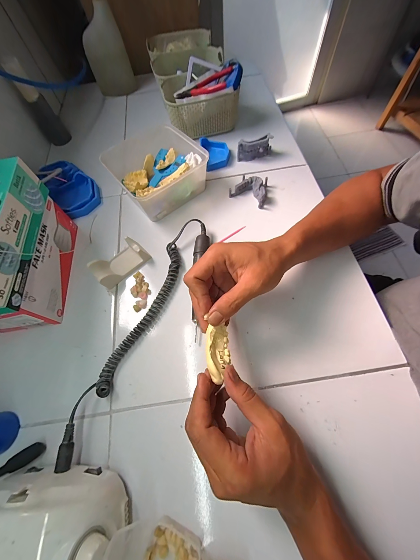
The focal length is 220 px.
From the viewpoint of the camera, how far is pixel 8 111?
0.459m

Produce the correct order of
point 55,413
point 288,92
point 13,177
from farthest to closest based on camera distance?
point 288,92
point 55,413
point 13,177

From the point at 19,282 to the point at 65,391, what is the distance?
22.5cm

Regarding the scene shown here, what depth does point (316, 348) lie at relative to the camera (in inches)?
12.35

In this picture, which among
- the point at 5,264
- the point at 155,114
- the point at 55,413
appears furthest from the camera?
the point at 155,114

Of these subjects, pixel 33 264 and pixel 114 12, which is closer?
pixel 33 264

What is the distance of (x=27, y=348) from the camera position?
15.22 inches

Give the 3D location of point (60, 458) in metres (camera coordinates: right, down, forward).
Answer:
(-0.171, 0.205, 0.252)

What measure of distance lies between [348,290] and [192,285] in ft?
0.841

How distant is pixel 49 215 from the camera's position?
0.357 metres

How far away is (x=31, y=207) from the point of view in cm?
31.5

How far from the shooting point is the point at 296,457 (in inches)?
7.95

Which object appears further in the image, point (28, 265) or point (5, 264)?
point (28, 265)

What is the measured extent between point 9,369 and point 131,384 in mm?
219

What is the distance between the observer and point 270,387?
29.4cm

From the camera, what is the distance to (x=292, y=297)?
13.49 inches

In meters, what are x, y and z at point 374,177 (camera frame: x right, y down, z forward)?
(0.252, -0.158, 0.339)

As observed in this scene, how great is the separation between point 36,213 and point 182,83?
0.426 metres

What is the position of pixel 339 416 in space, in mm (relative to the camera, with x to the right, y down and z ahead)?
(161, 170, 274)

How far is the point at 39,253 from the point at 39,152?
36.4 centimetres

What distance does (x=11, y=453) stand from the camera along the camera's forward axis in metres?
0.278

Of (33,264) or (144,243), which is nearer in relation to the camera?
(33,264)

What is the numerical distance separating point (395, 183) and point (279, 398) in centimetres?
33.1
